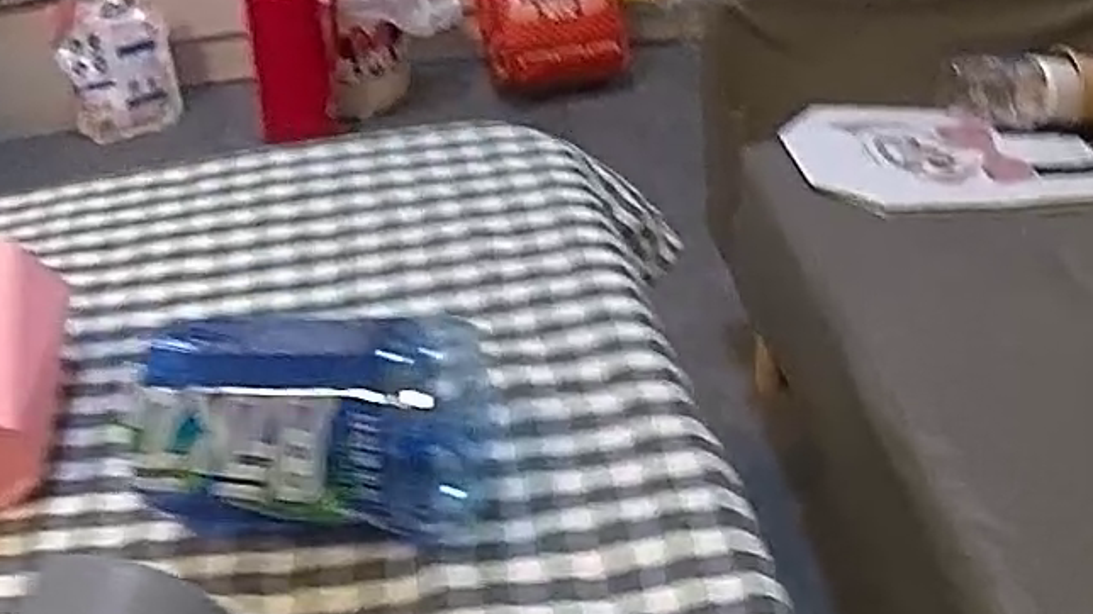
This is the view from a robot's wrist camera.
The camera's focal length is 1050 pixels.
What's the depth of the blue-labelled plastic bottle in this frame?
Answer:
Approximately 31.3 cm
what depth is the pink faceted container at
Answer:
Approximately 36.9 cm
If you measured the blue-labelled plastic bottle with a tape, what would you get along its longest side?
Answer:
Approximately 11.4 cm
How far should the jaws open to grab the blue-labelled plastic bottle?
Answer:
Approximately 6.6 cm
